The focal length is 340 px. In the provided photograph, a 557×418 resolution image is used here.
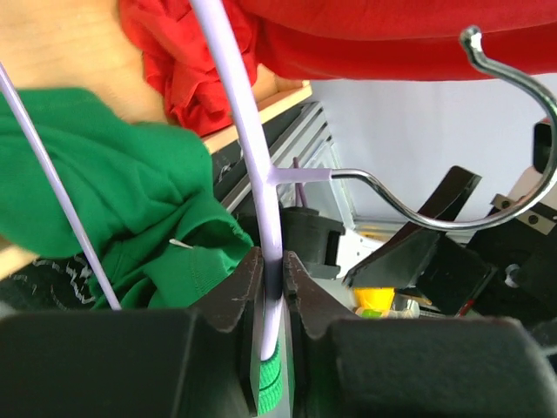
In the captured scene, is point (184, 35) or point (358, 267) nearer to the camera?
point (358, 267)

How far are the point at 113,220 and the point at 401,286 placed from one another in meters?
0.227

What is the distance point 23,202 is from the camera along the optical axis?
0.716ft

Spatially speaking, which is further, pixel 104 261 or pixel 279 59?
pixel 279 59

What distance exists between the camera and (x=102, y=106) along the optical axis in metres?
0.263

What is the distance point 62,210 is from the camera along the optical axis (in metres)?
0.230

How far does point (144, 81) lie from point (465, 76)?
0.966ft

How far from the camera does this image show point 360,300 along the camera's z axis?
0.798 meters

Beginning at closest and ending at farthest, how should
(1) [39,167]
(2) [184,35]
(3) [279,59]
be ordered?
1. (1) [39,167]
2. (2) [184,35]
3. (3) [279,59]

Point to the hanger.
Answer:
(235, 104)

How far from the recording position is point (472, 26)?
23.6cm

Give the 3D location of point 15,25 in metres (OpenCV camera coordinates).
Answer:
(-0.201, -0.142, 0.256)

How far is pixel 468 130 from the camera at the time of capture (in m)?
0.546

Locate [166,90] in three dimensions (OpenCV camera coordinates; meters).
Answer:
(-0.117, -0.127, 0.350)

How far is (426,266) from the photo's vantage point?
26.0 cm

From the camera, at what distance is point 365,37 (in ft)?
0.896

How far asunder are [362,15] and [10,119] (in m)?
0.266

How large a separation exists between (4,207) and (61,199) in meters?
0.031
